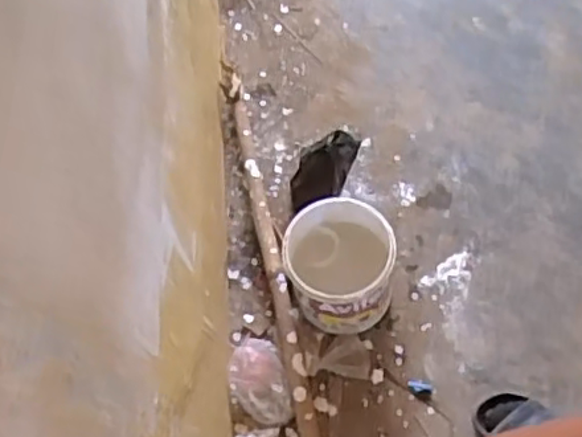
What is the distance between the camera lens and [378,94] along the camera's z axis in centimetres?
155.0

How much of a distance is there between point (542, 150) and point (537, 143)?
0.02 metres

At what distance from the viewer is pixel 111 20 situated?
32.36 inches

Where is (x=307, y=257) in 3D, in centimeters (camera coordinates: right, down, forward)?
(2.8, 6.4, 126.7)

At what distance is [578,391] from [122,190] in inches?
34.39

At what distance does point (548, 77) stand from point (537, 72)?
0.080 feet

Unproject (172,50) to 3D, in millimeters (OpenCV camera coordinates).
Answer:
(-171, -243, 1094)

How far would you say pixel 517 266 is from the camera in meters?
1.39

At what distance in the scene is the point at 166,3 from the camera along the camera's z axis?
1.08m

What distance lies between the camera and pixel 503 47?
1.59 metres

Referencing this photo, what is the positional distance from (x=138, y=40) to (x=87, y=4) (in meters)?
0.18

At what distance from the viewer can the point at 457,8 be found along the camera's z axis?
163.3 cm

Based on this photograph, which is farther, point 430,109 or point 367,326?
point 430,109

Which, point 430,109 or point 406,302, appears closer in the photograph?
point 406,302

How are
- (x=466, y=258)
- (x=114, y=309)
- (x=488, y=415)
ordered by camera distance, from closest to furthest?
(x=114, y=309) → (x=488, y=415) → (x=466, y=258)

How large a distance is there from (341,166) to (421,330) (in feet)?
1.06

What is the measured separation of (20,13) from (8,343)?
25.2 centimetres

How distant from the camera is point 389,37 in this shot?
1.60 metres

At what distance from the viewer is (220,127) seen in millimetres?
1508

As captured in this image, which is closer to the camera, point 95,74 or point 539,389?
point 95,74

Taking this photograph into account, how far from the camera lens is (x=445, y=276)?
4.553ft

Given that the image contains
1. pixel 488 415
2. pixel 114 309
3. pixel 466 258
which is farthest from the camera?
pixel 466 258

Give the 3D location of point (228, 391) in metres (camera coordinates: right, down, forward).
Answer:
(-0.105, 0.290, 1.301)
